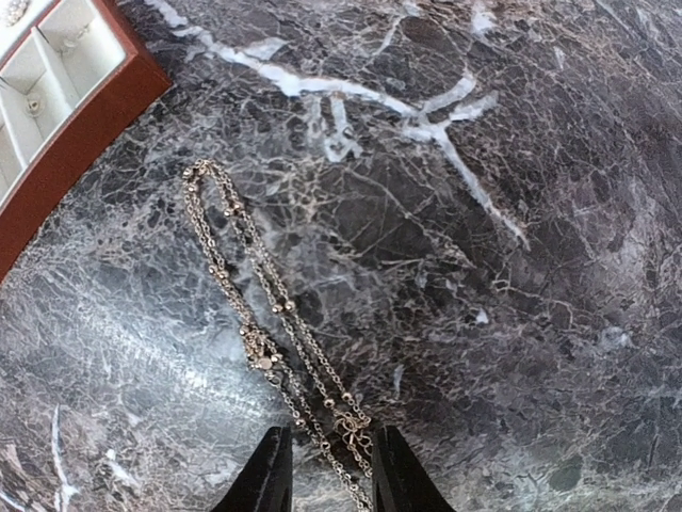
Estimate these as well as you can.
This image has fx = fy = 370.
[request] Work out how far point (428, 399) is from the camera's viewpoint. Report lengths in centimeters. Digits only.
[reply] 11
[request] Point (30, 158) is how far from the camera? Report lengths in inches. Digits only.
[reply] 4
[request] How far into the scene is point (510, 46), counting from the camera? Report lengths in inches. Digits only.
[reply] 4
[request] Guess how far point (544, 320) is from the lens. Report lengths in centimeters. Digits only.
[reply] 10
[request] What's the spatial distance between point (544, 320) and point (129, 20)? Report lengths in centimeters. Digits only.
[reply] 19
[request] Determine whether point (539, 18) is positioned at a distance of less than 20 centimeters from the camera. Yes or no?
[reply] yes
